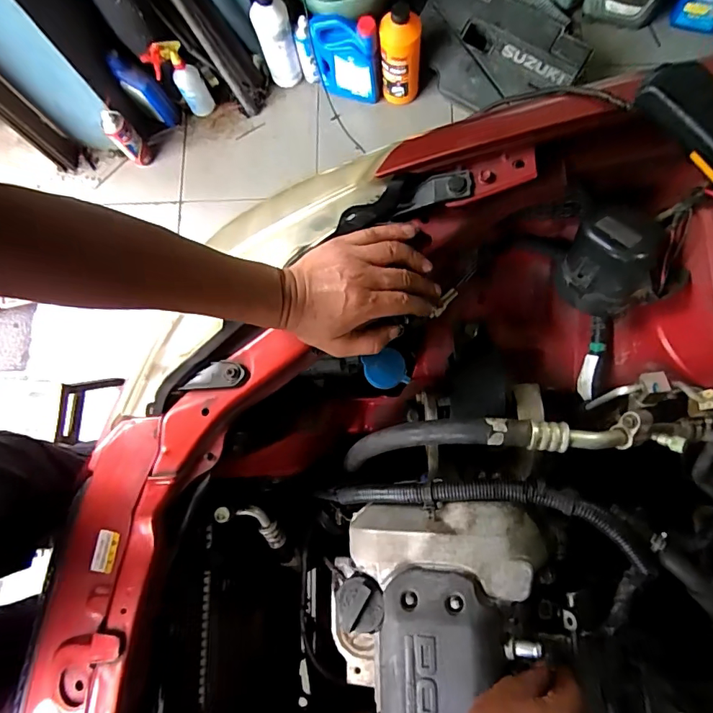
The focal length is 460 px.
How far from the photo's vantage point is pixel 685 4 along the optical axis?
1.209 m

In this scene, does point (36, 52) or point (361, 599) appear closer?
point (361, 599)

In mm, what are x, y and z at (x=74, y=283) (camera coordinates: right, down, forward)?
(-179, -46, 310)

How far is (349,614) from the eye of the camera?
1.535 feet

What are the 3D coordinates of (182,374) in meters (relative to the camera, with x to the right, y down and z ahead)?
(-0.192, 0.020, 0.530)

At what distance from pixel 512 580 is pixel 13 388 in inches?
59.31

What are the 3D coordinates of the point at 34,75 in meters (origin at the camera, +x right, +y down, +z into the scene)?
(-0.705, -0.619, 1.089)

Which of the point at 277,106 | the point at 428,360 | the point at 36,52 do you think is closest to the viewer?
the point at 428,360

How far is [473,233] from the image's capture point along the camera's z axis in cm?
46.9

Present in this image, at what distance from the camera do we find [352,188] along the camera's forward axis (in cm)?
45.5

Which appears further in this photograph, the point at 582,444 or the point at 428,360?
the point at 428,360

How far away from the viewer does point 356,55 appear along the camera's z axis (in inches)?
47.06

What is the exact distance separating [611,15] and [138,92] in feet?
4.280

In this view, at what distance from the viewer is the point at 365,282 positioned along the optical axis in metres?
0.422

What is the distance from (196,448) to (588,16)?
156.5 centimetres

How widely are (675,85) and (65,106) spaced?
1.310m

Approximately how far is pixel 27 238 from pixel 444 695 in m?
0.478

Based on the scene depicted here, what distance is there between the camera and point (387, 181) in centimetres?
44.2

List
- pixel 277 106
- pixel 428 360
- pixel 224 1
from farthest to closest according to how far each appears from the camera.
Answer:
pixel 277 106 → pixel 224 1 → pixel 428 360

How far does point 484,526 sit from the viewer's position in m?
0.438

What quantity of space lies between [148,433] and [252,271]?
236mm

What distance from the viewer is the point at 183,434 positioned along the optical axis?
1.608ft

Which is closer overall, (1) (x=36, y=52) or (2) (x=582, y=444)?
(2) (x=582, y=444)
